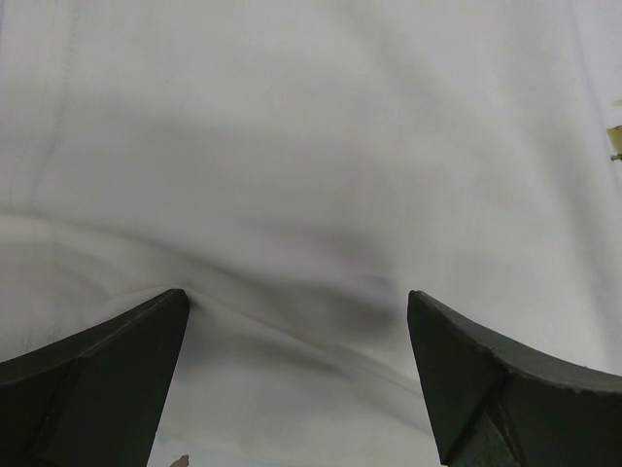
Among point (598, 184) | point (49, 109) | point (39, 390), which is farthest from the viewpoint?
point (598, 184)

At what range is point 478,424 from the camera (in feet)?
0.279

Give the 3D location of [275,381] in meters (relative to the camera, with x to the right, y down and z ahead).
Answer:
(-0.018, 0.064, 0.166)

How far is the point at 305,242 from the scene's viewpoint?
15.5 cm

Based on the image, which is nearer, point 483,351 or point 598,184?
point 483,351

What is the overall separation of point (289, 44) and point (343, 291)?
9.9 centimetres

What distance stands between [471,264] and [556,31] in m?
0.100

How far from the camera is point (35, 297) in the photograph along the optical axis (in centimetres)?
14.4

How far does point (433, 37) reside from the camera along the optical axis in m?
0.144

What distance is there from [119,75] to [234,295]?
9.1 centimetres

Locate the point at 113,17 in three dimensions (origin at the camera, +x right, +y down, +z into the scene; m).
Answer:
(-0.070, -0.075, 0.128)

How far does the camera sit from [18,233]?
0.139m

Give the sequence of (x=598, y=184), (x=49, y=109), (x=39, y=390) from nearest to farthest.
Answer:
(x=39, y=390)
(x=49, y=109)
(x=598, y=184)

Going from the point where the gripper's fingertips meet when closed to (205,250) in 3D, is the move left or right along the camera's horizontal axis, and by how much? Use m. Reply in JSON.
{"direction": "left", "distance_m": 0.036}

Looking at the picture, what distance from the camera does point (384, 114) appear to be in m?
0.148

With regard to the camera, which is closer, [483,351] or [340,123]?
[483,351]

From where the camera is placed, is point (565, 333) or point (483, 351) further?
point (565, 333)

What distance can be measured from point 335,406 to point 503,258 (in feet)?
0.332

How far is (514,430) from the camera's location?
0.070m

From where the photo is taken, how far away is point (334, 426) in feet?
0.576

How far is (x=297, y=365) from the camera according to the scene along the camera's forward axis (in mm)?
166

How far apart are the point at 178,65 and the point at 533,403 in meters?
0.143

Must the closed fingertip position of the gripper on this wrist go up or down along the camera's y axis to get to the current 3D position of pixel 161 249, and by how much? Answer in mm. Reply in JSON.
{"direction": "up", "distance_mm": 19}

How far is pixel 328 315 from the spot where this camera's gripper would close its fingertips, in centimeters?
2.2

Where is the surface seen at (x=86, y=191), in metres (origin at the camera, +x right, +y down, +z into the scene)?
(-0.086, -0.017, 0.139)

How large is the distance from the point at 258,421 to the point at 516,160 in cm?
16.0

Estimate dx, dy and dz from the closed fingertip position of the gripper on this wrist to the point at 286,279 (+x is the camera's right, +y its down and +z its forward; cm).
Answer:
(-0.5, -0.7, 0.8)
